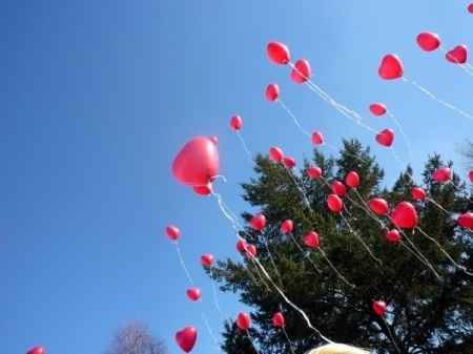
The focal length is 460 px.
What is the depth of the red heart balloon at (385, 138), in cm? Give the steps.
Endpoints: (387, 128), (386, 147)
Actual size ~ 31.5 cm
Apparent size = sqrt((387 - 386)**2 + (147 - 128)**2) = 19 px
Depth = focal length * actual size / apparent size = 460 * 31.5 / 19 = 762.6 cm
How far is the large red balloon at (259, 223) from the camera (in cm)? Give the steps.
Endpoints: (258, 213), (258, 230)
Actual size ~ 30.7 cm
Apparent size = 230 - 213 = 17 px
Depth = focal length * actual size / apparent size = 460 * 30.7 / 17 = 830.7 cm
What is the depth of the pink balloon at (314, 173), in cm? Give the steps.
Endpoints: (307, 172), (322, 172)
Actual size ~ 28.2 cm
Apparent size = 322 - 307 = 15 px
Depth = focal length * actual size / apparent size = 460 * 28.2 / 15 = 864.8 cm
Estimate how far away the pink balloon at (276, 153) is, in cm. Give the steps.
Endpoints: (276, 146), (276, 162)
Actual size ~ 27.2 cm
Apparent size = 162 - 146 = 16 px
Depth = focal length * actual size / apparent size = 460 * 27.2 / 16 = 782.0 cm
